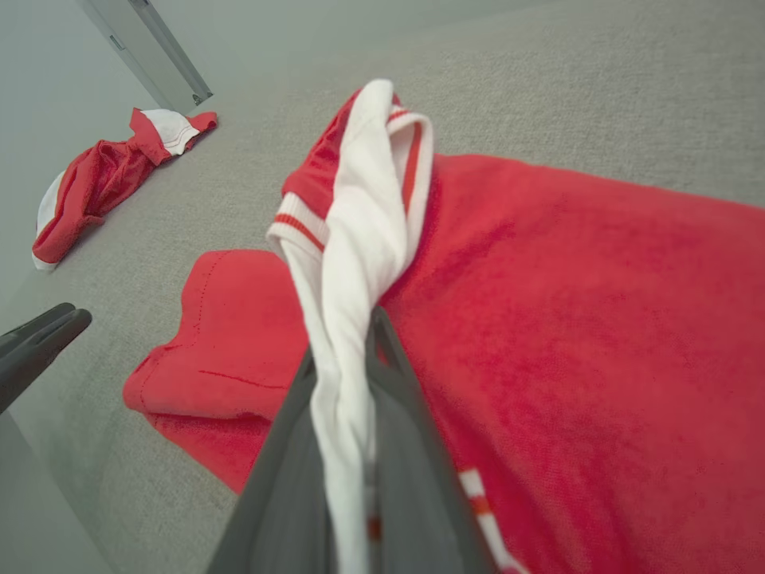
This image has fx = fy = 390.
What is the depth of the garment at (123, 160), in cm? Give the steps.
Actual span ≈ 19.7 cm
Edge pixels: (35, 238), (177, 114)
Span in the image = sqrt((177 - 35)^2 + (238 - 114)^2) = 189 px
Distance from the camera = focal length * actual span / span in the image = 390 * 19.7 / 189 = 40.7 cm
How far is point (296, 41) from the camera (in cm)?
79.1
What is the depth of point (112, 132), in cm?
100.5
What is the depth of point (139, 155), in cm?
42.3
